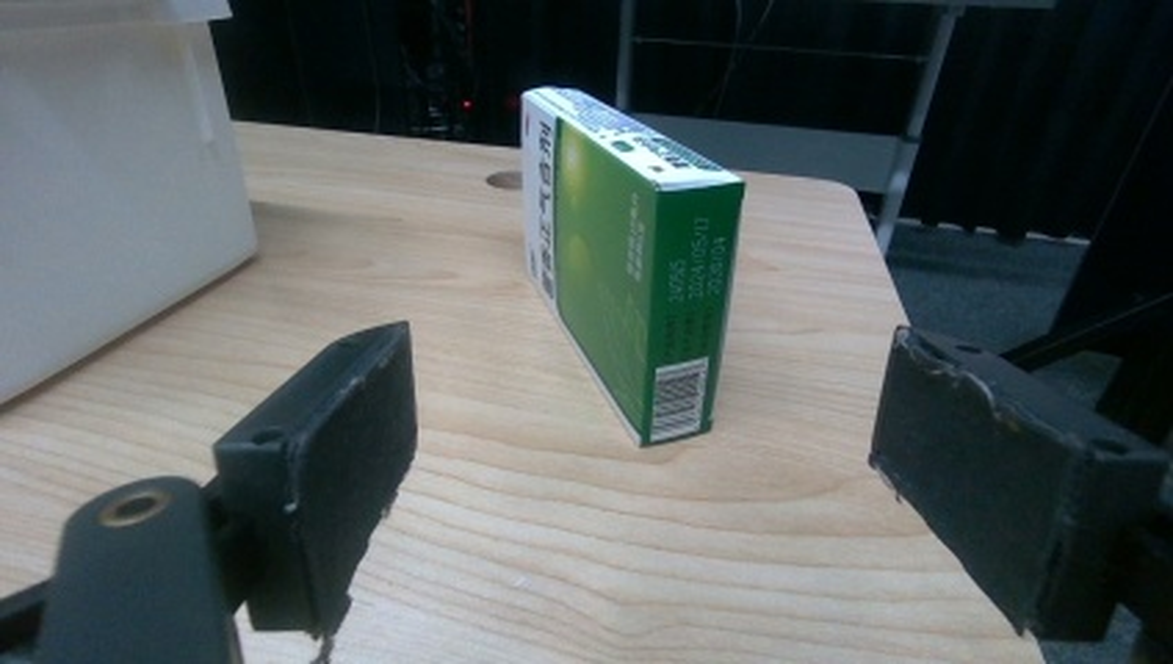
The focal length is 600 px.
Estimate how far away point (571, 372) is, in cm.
24.3
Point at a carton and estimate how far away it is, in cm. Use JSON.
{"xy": [623, 261], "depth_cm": 18.6}
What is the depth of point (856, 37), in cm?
158.1
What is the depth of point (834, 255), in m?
0.350
